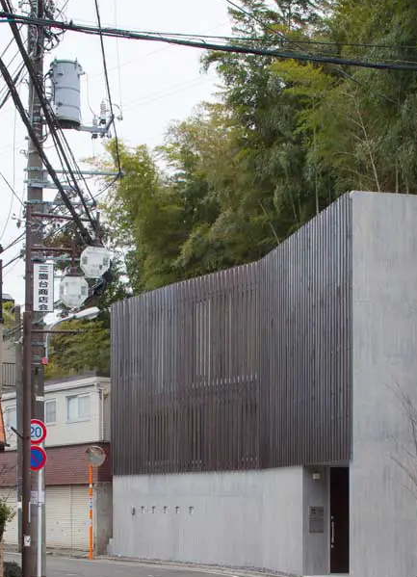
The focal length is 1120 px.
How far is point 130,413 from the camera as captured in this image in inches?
1469

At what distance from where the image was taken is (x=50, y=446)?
45.0 metres

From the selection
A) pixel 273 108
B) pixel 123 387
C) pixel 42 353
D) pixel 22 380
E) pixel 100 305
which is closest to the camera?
pixel 22 380

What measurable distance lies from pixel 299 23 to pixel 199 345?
9897 mm

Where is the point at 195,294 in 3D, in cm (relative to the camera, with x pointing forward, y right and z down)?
(3318, -40, 17)

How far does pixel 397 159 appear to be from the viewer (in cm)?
2531

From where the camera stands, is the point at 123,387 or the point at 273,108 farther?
the point at 123,387

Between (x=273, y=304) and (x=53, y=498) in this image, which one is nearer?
(x=273, y=304)

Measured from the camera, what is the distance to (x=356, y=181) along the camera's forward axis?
28202 millimetres

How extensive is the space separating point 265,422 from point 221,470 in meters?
3.29

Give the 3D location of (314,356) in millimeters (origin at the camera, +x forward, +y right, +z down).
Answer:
(24936, 2353, 1519)

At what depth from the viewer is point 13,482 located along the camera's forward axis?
4847 cm

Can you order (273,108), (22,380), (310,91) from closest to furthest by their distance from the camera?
1. (22,380)
2. (310,91)
3. (273,108)

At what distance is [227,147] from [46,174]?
12964 millimetres

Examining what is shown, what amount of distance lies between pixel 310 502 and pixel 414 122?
8.77 m

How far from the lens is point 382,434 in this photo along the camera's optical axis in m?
22.9

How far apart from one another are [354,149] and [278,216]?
6.34 metres

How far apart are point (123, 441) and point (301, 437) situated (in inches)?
534

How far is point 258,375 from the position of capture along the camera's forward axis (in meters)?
29.0

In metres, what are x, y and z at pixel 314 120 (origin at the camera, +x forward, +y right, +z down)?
(27.14, 2.57, -4.06)

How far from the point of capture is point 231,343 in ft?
101

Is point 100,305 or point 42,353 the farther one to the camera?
point 100,305

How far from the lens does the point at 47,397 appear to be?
46822 mm
